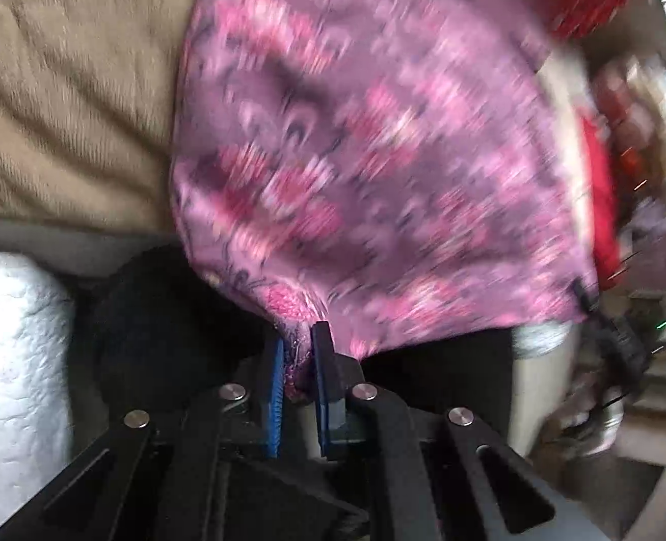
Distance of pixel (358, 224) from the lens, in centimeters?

19.0

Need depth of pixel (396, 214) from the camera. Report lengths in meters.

0.192

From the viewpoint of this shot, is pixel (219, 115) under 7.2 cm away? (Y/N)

N

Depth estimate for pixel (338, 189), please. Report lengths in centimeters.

18.3

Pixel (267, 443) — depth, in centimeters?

6.8

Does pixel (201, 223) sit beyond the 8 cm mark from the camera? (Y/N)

Y

